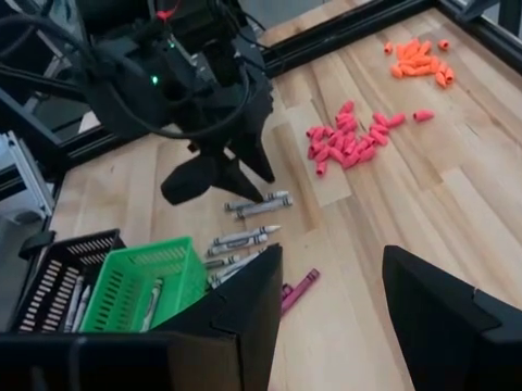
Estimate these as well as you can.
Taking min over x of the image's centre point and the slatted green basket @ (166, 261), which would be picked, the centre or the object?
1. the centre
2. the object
2.

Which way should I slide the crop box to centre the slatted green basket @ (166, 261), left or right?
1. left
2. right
1.

